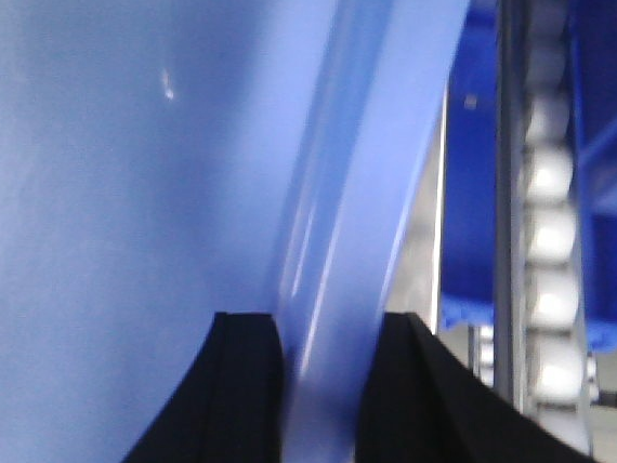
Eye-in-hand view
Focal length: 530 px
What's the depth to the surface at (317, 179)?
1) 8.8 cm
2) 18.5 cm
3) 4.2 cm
2
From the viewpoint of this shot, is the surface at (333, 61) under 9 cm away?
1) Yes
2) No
2
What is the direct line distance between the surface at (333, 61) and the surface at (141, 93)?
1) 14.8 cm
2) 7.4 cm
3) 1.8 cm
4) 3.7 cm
2
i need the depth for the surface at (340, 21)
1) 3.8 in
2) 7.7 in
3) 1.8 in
2
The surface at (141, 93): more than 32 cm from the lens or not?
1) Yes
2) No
2
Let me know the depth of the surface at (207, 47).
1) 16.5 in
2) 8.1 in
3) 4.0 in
2
